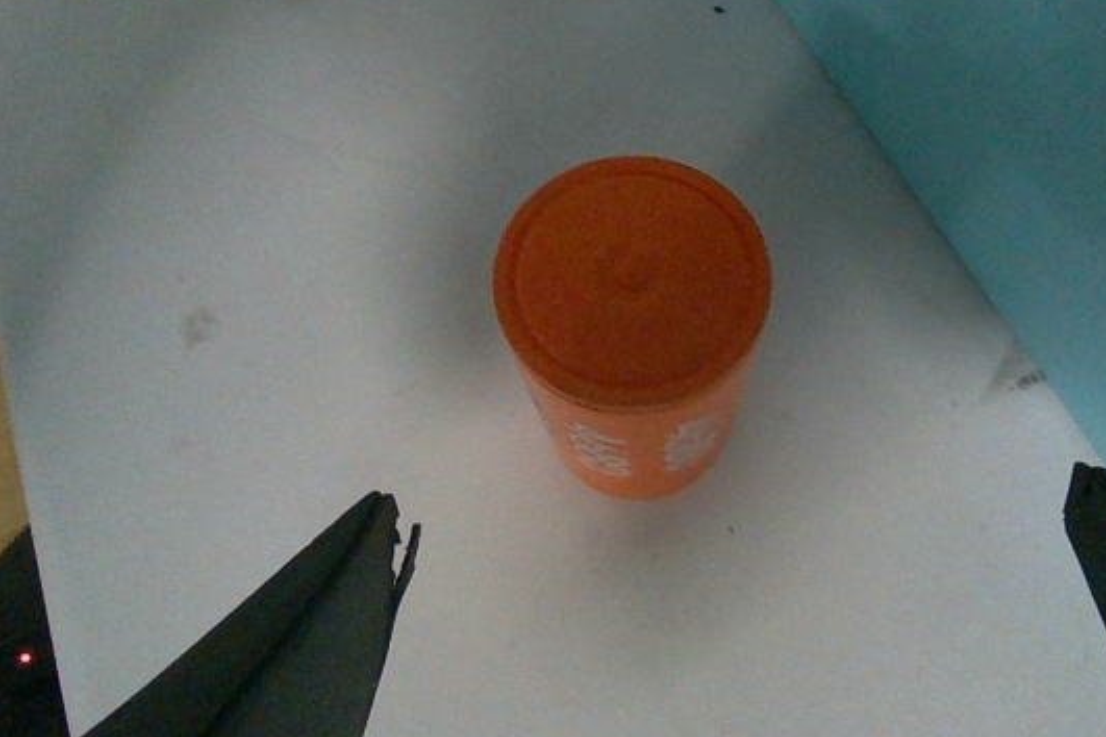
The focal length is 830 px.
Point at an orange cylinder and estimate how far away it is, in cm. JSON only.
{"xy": [634, 263], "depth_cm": 13.7}
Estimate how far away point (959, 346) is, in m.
0.214
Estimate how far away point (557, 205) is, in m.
0.141
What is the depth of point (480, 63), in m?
0.252
